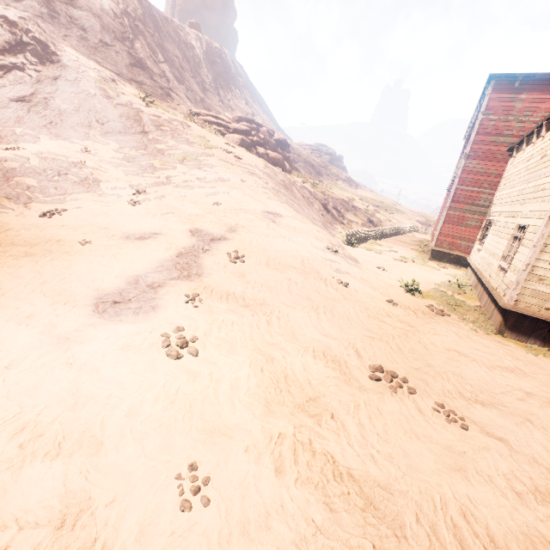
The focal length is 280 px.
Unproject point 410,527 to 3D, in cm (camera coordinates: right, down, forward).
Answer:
(142, 264, 288)

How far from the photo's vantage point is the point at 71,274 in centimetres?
658

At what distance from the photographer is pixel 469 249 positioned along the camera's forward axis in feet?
58.6

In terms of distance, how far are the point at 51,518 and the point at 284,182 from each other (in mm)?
20123

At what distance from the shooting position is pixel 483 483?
354 cm

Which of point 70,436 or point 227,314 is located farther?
point 227,314

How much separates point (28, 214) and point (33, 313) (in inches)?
275

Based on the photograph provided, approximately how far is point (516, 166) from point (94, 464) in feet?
59.9

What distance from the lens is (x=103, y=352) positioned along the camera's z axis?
446 centimetres

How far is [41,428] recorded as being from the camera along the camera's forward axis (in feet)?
10.3

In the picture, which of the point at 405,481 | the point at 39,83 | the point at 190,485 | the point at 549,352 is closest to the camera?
the point at 190,485

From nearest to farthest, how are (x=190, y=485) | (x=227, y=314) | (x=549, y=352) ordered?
(x=190, y=485), (x=227, y=314), (x=549, y=352)

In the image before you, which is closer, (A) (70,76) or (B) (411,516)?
(B) (411,516)

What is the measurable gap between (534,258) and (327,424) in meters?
7.97

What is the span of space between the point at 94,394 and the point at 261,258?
608cm

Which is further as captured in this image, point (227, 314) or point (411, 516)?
point (227, 314)

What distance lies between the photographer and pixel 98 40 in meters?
25.6

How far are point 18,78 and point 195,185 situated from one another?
13435 millimetres

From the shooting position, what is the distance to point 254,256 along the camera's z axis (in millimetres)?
8984

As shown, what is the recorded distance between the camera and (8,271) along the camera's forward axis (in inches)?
249

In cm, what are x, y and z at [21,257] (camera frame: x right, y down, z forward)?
(-647, -45, 704)

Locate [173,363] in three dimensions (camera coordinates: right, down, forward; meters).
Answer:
(-1.65, 1.44, 4.45)

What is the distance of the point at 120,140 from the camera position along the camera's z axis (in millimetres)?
15695
